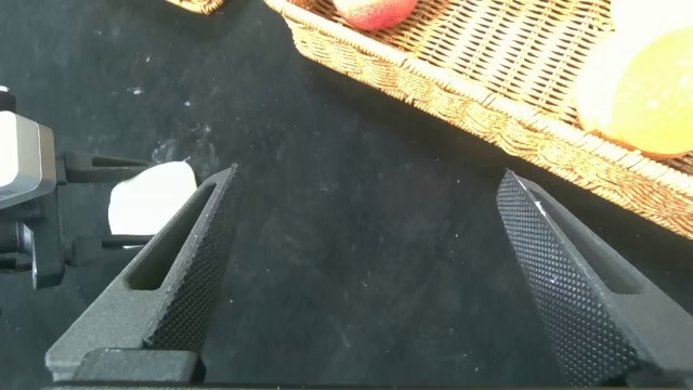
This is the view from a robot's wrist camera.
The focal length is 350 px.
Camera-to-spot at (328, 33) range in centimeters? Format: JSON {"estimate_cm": 23.4}
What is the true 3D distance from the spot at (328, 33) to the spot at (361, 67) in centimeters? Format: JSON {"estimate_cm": 4.5}
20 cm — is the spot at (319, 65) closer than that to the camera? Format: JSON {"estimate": false}
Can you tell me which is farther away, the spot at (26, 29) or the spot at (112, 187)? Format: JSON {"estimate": "spot at (26, 29)"}
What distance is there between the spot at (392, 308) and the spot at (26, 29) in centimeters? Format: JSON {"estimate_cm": 53.2}
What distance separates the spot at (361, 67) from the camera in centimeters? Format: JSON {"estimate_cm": 27.1}
